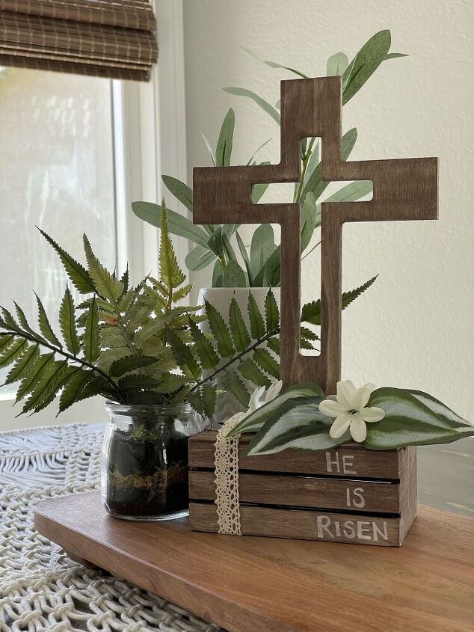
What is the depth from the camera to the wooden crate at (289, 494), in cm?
66.2
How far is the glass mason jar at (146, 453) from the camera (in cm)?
71.4
